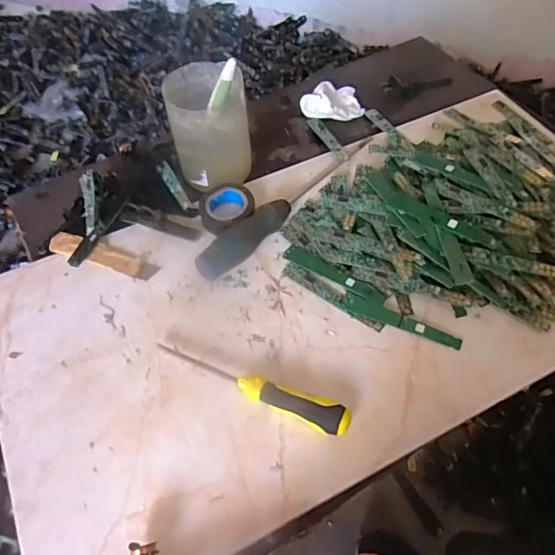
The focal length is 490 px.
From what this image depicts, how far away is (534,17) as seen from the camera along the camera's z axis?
3.429 feet

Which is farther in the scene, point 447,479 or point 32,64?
point 32,64

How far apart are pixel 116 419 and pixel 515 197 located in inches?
14.67

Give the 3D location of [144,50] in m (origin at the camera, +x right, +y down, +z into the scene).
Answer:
(-0.339, -0.579, 1.263)

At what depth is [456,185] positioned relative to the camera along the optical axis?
0.45 meters

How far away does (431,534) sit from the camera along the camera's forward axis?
0.70 m

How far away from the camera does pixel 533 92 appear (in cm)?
111.4

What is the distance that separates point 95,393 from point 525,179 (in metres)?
0.41

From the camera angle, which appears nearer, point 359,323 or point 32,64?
point 359,323

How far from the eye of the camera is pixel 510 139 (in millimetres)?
501

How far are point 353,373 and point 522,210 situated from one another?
199mm

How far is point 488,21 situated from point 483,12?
0.02 m

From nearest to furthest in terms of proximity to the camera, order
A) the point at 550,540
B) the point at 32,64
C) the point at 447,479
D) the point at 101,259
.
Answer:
the point at 101,259, the point at 550,540, the point at 447,479, the point at 32,64

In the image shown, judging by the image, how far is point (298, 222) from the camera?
46.1 centimetres

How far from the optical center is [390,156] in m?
0.50

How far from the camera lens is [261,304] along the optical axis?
1.360 feet

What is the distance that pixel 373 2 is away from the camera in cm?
115.4

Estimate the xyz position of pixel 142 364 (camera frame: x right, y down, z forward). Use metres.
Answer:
(-0.105, 0.067, 0.385)

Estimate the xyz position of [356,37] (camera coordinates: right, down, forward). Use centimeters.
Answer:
(19.3, -58.8, 121.2)

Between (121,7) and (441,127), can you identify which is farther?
(121,7)

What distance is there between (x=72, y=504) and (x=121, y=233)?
9.08 inches

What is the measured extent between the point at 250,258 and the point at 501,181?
23.4 centimetres

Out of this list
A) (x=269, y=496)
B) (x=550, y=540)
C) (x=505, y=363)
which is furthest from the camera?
(x=550, y=540)
